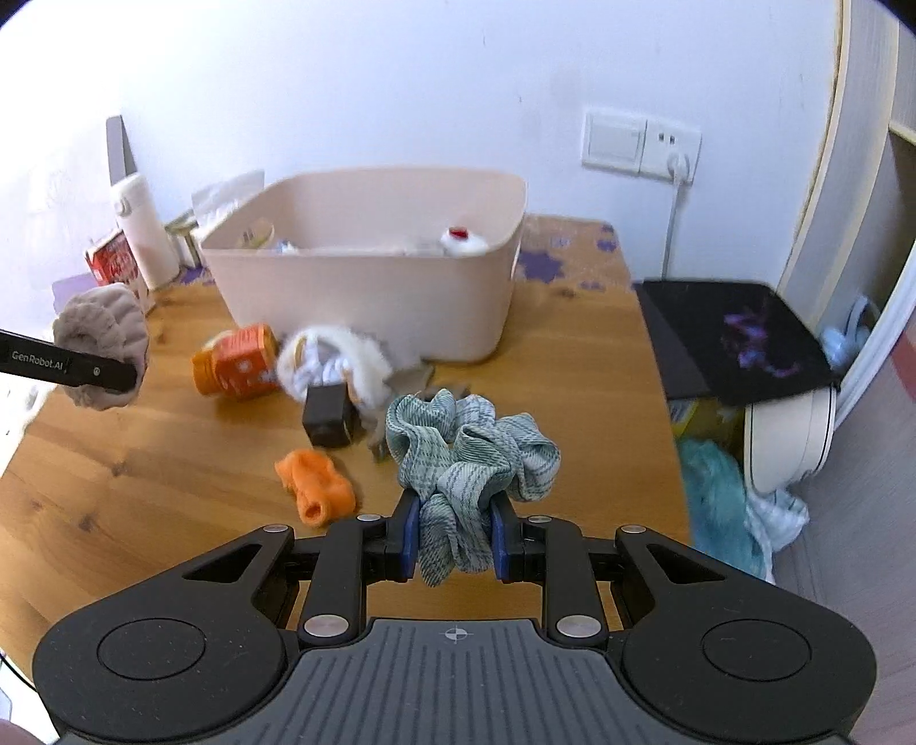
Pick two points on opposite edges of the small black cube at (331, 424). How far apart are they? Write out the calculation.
True size ~ 5.1 cm
Edge pixels: (327, 384), (334, 449)
Size in the image = sqrt((334 - 327)**2 + (449 - 384)**2) = 65 px
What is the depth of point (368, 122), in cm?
51.0
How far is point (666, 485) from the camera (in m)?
0.289
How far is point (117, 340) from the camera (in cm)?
21.4
